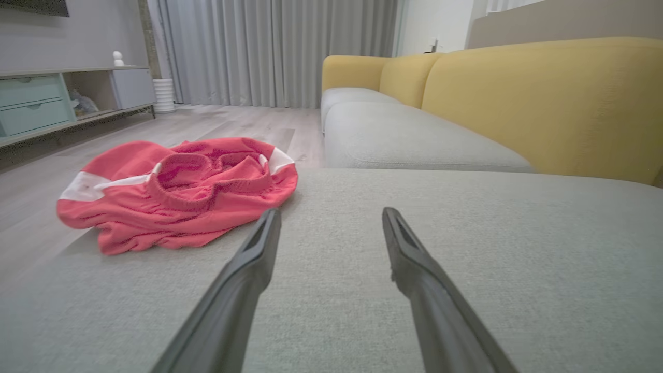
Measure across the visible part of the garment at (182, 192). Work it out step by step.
Physical span ≈ 27.5 cm
Opposite edges: (57, 203), (297, 182)
Span in pixels = √((297 - 57)² + (203 - 182)²) = 241 px
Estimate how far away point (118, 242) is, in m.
0.25
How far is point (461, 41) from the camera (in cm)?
173.5
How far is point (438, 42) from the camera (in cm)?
208.1
